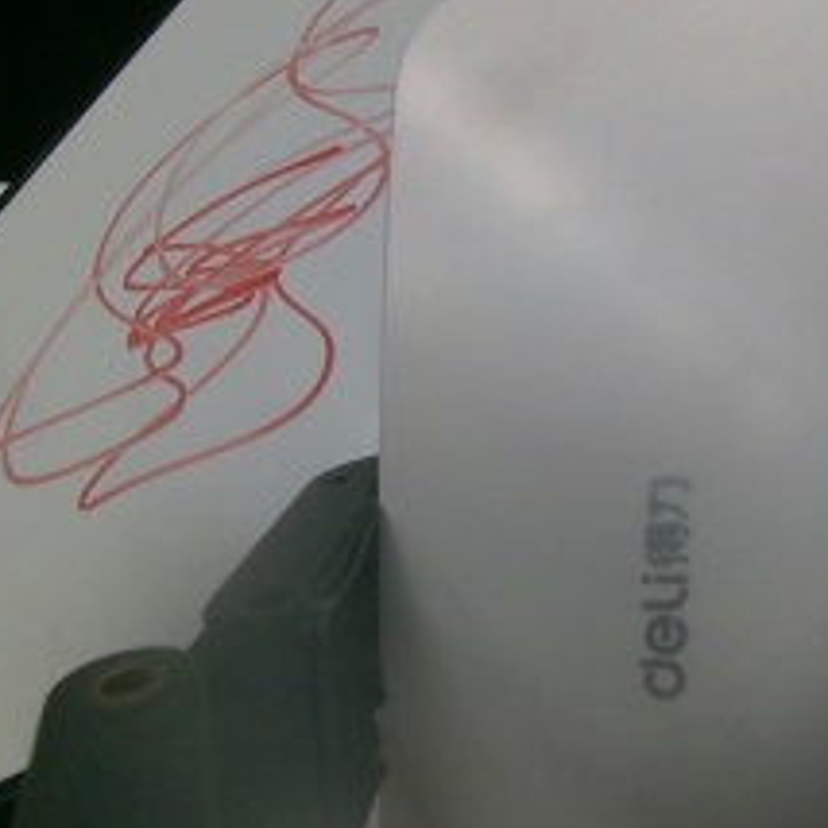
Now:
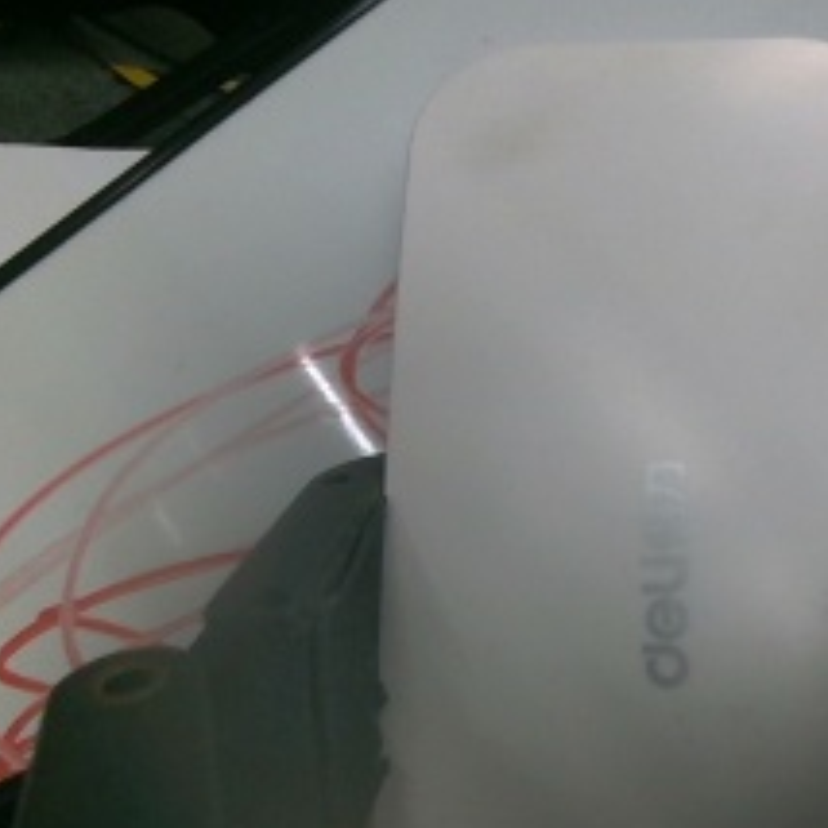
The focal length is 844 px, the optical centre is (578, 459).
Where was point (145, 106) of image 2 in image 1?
hidden
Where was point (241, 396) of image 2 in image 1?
[238, 106]
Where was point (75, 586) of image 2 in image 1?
[161, 230]
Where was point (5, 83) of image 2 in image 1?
hidden
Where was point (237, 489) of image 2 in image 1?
[242, 154]
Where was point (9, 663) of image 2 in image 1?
[130, 281]
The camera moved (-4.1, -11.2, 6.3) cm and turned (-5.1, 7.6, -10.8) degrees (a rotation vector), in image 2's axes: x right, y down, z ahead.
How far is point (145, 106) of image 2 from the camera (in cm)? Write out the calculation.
In image 1: hidden, so can't triangulate
Estimated depth ≈ 129.8 cm
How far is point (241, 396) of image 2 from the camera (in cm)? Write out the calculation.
In image 1: (238, 106)
Lens distortion: small
Without the rotation = (238, 106) rotated by (5.1, -7.6, 10.8) degrees = (170, -88)
Shift in y = -88 - 396 = -484 px
Pixels from centre = -88 - 459 = -547 px
Depth = (focal length · move down - pixels from centre · move ahead) / shift = (844 · (-11.2) - (-547) · 6.3) / (-484) = (-9452.8 - (-3446.1)) / (-484) = -6006.7 / (-484) = 12.4 cm
